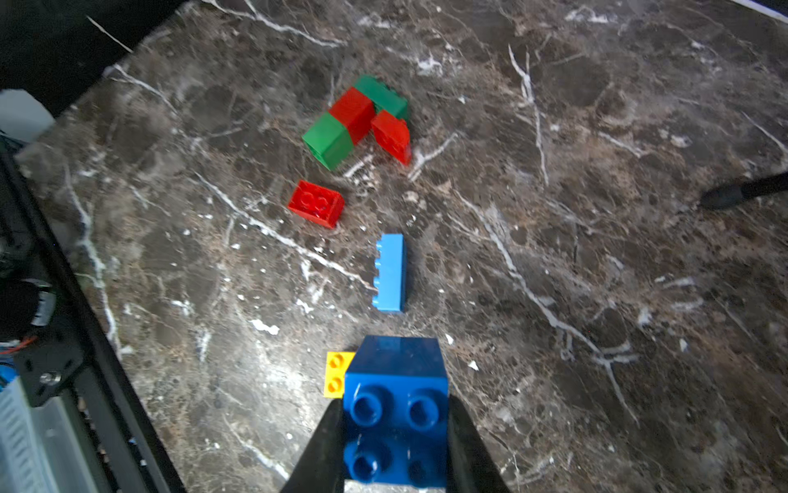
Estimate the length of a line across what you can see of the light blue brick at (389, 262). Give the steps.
Physical size ~ 6.4 cm
Opposite edges: (388, 311), (391, 233)
Size in pixels = sqrt((391 - 388)**2 + (311 - 233)**2) = 78 px
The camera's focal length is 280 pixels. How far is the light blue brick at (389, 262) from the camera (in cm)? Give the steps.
Distance = focal length * physical size / size in pixels = 280 * 6.4 / 78 = 23.0 cm
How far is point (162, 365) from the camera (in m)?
0.285
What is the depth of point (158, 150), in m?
0.363
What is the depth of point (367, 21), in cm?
36.5
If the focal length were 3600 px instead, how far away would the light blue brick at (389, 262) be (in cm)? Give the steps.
Distance = focal length * physical size / size in pixels = 3600 * 6.4 / 78 = 295.4 cm
